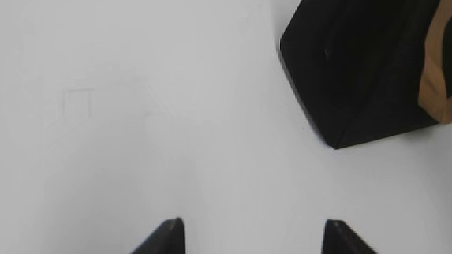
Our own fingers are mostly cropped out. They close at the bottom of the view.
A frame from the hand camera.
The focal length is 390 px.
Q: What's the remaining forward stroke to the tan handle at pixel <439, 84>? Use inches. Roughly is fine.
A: Around 12 in
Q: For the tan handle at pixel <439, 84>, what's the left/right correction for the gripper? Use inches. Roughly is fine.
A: Right: 8 in
